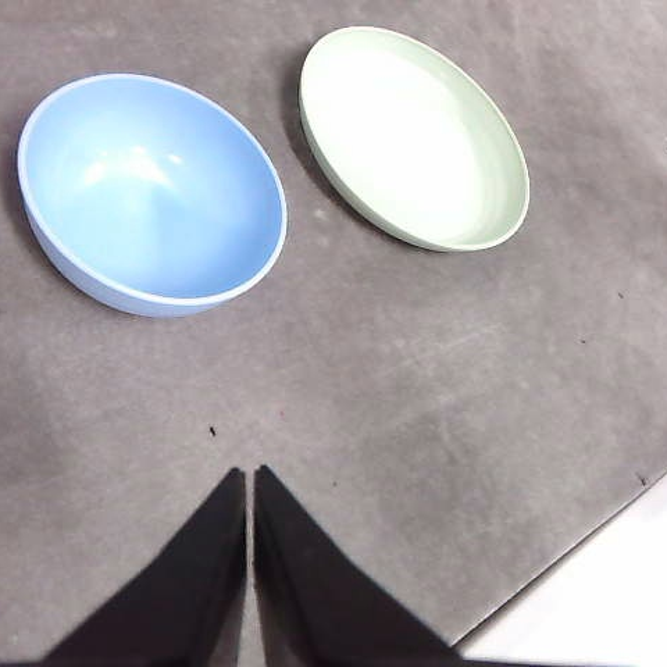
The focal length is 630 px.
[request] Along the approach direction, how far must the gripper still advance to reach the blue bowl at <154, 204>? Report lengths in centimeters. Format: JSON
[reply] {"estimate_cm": 26.1}
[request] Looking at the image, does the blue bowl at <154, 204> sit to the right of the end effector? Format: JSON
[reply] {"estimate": false}
